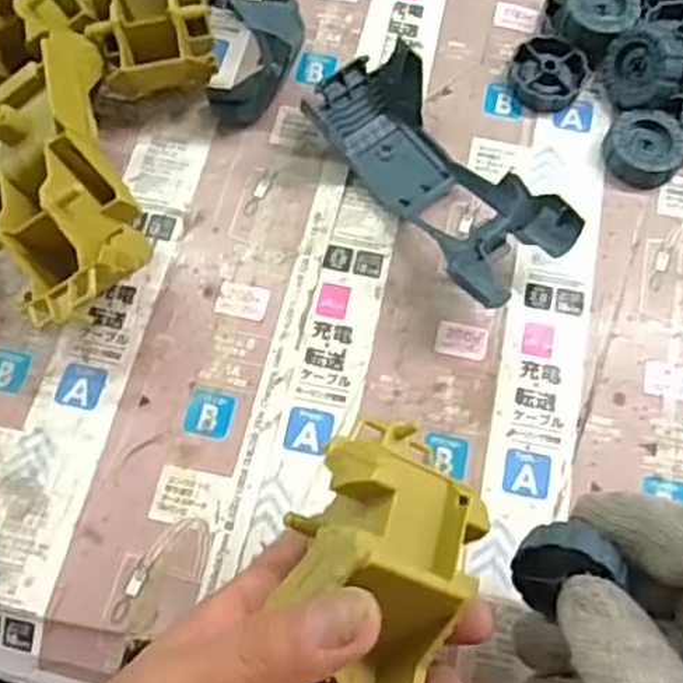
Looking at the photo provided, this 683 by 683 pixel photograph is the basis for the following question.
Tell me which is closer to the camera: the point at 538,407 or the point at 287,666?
the point at 287,666

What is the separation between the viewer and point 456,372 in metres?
0.369

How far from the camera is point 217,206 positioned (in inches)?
15.92

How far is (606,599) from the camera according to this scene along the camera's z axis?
257mm

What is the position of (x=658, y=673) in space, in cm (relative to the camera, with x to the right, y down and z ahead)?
(9.3, 9.7, 23.6)

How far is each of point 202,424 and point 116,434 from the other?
0.122 feet

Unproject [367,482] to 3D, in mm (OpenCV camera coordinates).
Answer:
(8, 43, 254)

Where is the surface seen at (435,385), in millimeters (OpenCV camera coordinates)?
(42, 20, 367)

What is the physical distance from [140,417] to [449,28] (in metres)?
0.258

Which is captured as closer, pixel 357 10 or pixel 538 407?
pixel 538 407

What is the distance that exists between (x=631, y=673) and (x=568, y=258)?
8.13 inches

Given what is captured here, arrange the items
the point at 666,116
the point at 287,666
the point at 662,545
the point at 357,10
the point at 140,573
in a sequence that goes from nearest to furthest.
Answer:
1. the point at 287,666
2. the point at 662,545
3. the point at 140,573
4. the point at 666,116
5. the point at 357,10

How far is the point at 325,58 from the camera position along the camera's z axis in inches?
17.01

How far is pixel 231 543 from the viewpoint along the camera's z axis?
34.3 centimetres

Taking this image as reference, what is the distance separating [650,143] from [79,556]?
0.326m

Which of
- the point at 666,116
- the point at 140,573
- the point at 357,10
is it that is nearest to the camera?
the point at 140,573

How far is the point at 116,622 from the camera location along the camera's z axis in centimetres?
33.6

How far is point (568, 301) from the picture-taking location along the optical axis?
0.381 m

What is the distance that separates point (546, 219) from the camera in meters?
0.365

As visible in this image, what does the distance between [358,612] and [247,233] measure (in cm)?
21.5

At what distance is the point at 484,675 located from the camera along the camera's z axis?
12.68 inches

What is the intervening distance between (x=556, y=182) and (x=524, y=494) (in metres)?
0.157

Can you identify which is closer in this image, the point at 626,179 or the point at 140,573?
the point at 140,573
